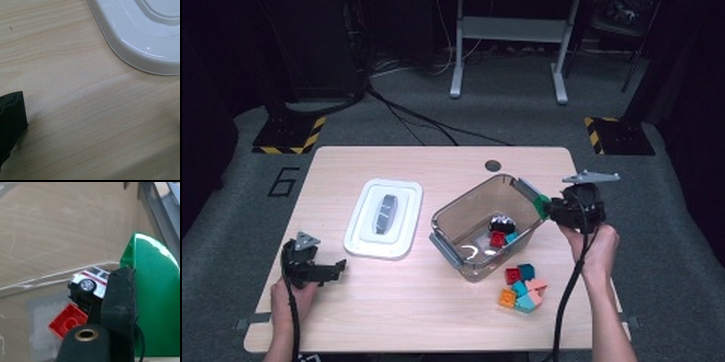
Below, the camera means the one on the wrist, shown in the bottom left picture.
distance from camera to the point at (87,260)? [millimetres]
Roughly 334mm
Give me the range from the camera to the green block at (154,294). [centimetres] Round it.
Roughly 11cm
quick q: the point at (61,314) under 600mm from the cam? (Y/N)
Y
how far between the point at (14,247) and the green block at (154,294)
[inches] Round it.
Roughly 9in
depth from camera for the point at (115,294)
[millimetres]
Roughly 85mm
